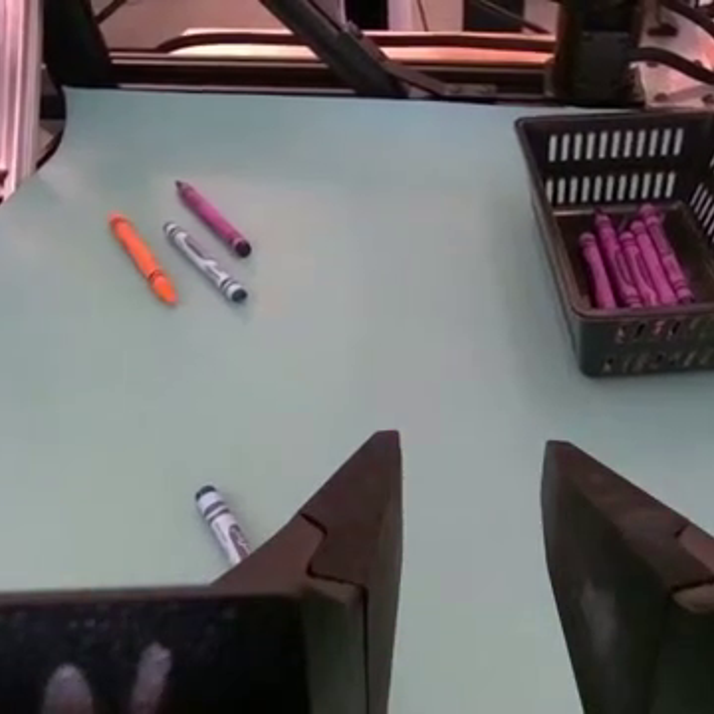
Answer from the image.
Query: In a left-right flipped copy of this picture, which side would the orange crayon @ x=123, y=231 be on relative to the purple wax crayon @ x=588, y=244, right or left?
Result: Right.
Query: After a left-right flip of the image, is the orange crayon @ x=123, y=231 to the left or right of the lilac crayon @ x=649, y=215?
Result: Right.
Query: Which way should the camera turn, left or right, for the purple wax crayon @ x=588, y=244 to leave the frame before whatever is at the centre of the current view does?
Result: Left.
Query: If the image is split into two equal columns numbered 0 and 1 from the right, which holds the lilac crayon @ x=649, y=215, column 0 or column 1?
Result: Column 0.
